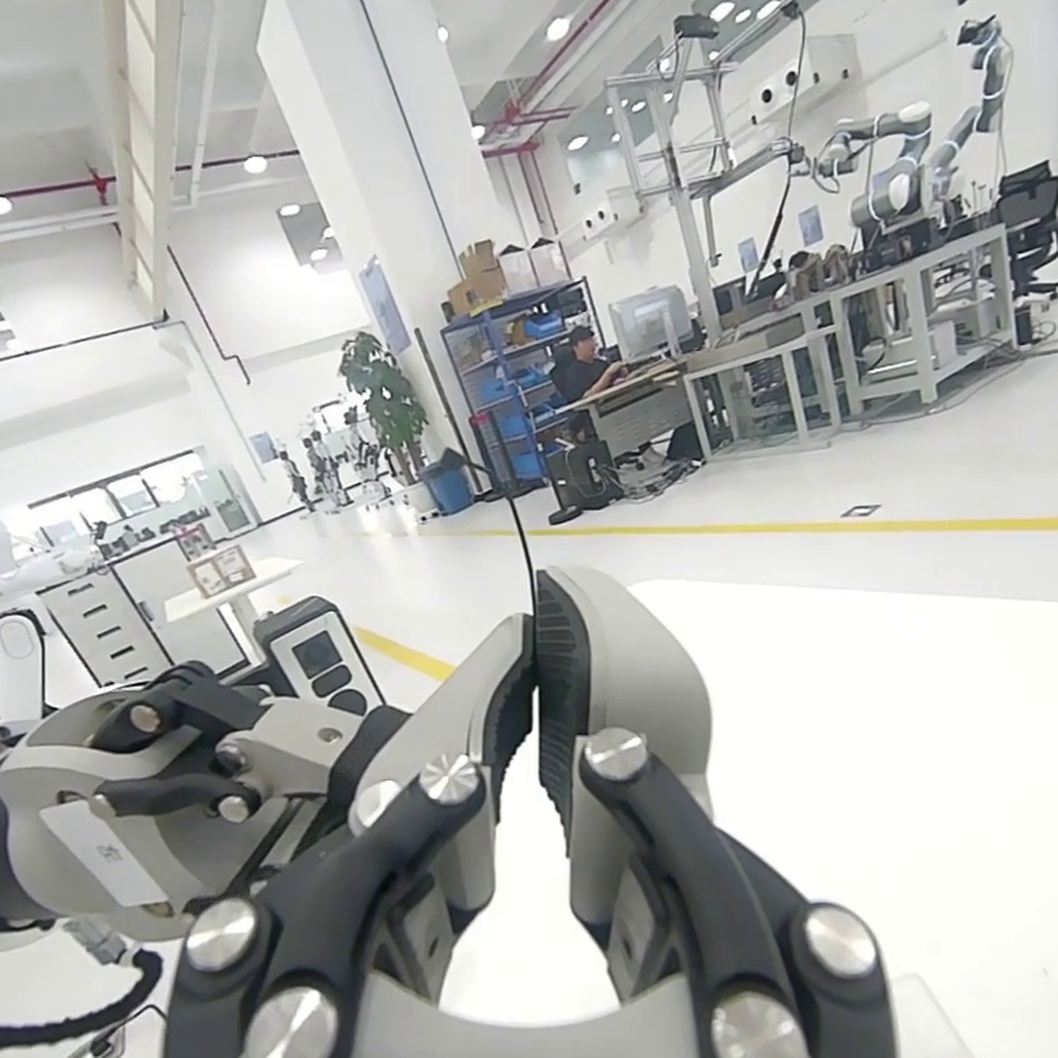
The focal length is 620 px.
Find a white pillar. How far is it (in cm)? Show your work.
Pixel: (366, 89)
Endpoints: (319, 198), (472, 138)
Span in the image = √((472 − 319)² + (198 − 138)²) = 164 px
Real span ≈ 117.5 cm
Distance from the camera = focal length × real span / span in the image = 620 × 117.5 / 164 = 444.2 cm
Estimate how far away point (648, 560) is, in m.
2.949
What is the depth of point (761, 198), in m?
4.254
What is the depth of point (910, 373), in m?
3.551
